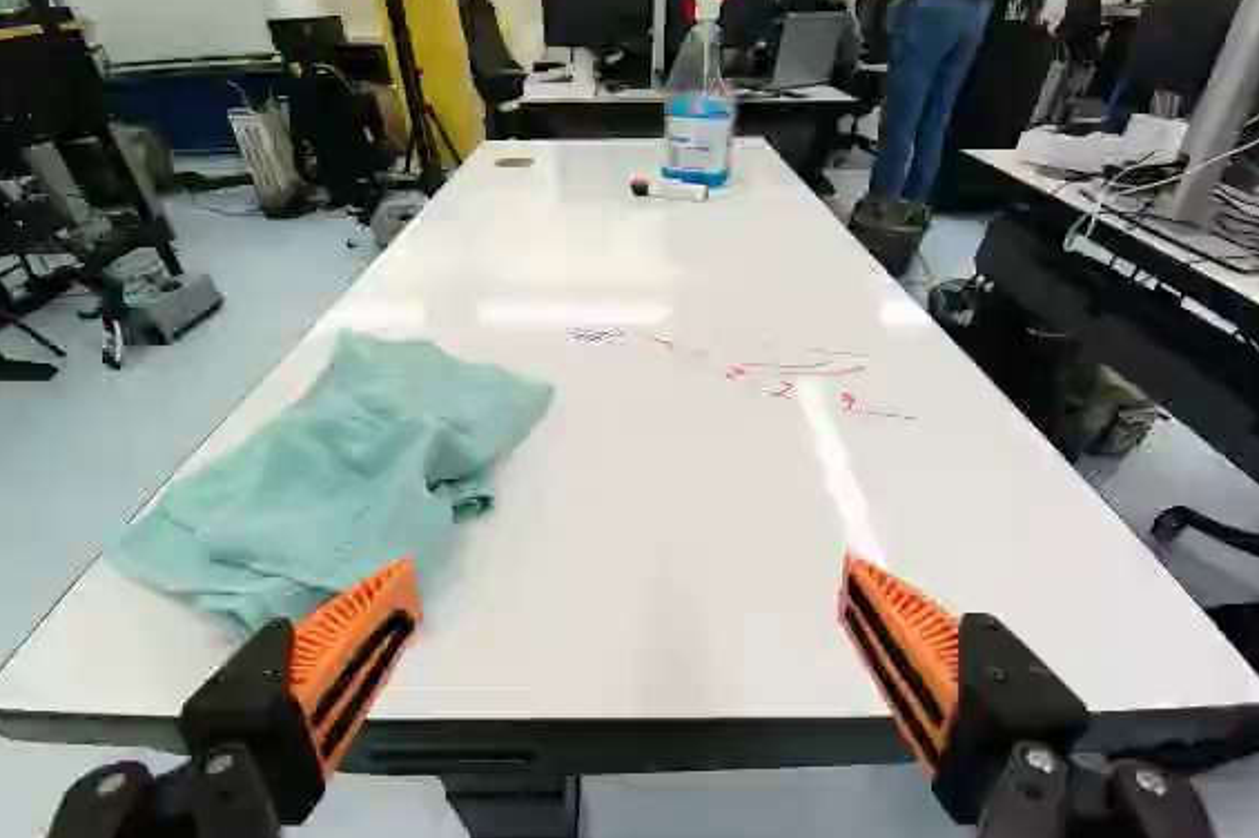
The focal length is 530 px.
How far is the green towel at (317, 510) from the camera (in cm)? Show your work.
Real size ≈ 22.9 cm
Endpoints: (206, 610), (483, 364)
Size in pixels = √((483 - 206)² + (610 - 364)²) = 370 px
Distance from the camera = focal length × real size / size in pixels = 530 × 22.9 / 370 = 32.8 cm
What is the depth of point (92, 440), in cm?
161.0
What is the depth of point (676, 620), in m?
0.258
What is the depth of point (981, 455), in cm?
35.7
